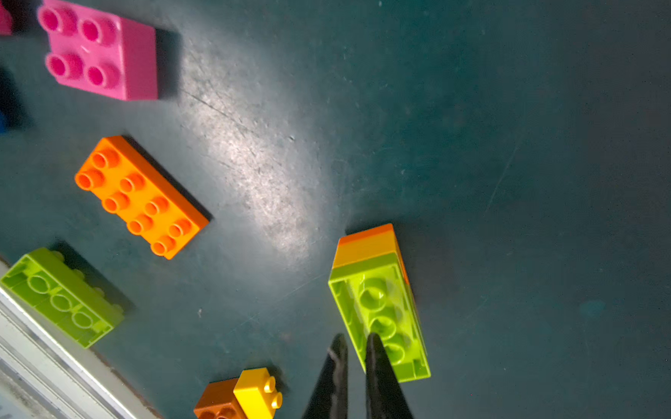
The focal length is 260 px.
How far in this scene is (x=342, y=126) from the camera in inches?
5.38

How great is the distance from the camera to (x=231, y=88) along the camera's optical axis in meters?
0.138

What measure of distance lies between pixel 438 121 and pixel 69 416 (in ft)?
1.237

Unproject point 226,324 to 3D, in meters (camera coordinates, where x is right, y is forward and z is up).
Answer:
(-0.078, 0.193, -0.078)

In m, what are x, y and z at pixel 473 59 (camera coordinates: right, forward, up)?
(0.067, 0.118, 0.067)

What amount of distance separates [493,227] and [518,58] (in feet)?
0.269

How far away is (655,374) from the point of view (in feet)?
0.536

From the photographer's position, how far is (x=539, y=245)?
14.4 centimetres

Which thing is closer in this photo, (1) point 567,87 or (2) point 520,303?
(1) point 567,87

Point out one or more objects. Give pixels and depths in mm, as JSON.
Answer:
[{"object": "lime green brick", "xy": [378, 313], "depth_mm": 120}, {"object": "orange brick", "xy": [364, 246], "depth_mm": 134}]

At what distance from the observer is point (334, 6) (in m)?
0.119

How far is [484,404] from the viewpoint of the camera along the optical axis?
0.190 meters

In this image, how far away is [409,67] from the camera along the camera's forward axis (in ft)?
0.404

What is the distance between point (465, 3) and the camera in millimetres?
111

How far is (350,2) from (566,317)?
0.214 m

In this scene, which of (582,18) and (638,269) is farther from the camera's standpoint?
(638,269)

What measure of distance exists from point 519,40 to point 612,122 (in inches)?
2.48

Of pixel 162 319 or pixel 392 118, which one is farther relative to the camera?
pixel 162 319
